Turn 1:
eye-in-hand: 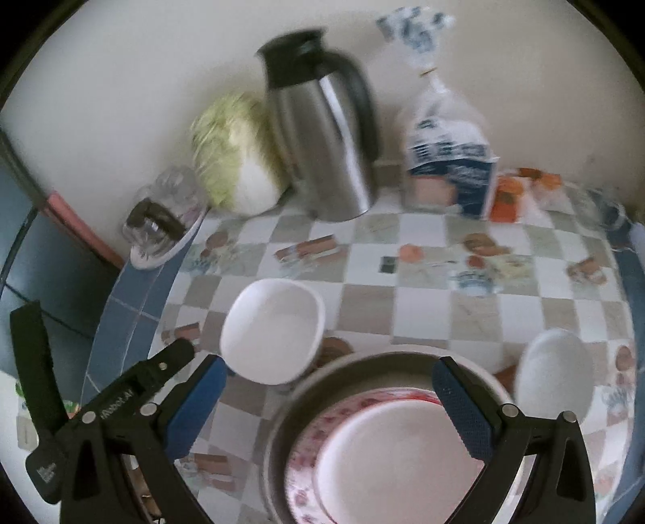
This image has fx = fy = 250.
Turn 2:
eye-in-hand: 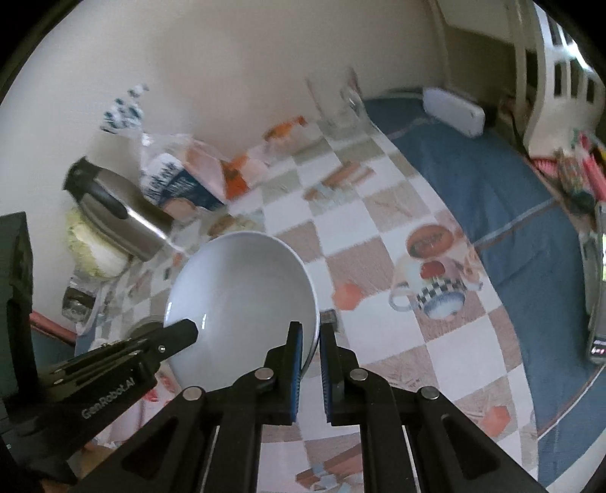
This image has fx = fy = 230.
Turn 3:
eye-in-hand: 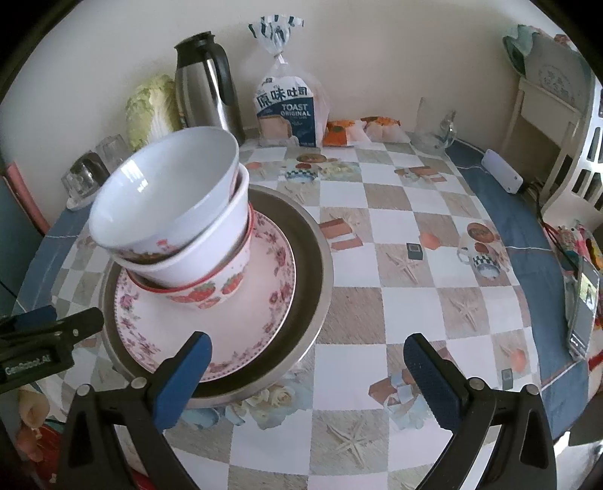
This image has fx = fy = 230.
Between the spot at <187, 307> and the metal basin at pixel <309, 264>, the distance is 4.8 inches.
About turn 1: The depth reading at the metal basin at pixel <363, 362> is 8.0 inches.
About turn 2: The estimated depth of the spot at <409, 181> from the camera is 10.2 inches.
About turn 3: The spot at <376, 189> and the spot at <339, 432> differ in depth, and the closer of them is the spot at <339, 432>.
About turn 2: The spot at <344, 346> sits 8.3 inches from the camera.
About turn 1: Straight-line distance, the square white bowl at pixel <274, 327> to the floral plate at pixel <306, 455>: 6.6 inches.
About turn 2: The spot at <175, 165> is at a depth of 11.6 inches.
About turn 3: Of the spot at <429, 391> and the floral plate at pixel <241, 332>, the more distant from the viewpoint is the floral plate at pixel <241, 332>.
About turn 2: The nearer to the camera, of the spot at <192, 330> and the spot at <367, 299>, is the spot at <192, 330>.
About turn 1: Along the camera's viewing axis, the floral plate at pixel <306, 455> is 7.1 inches out.
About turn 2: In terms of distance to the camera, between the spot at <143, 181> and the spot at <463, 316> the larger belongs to the spot at <143, 181>.
